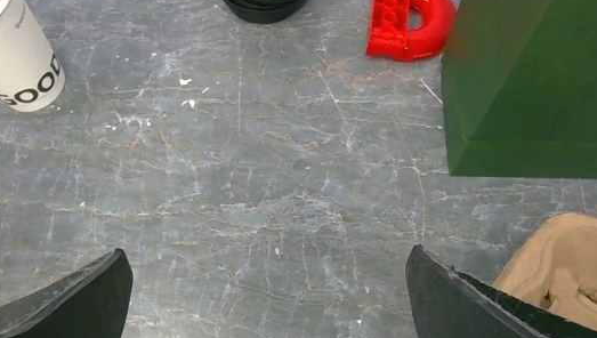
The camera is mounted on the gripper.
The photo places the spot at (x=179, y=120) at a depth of 433 millimetres.
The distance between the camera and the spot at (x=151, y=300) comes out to 362 millimetres.
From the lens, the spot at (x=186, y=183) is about 406 millimetres away.
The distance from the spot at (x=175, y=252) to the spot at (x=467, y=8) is 279 millimetres.
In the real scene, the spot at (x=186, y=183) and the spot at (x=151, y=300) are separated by 100 millimetres, point to point.
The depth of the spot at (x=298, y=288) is 363 millimetres.
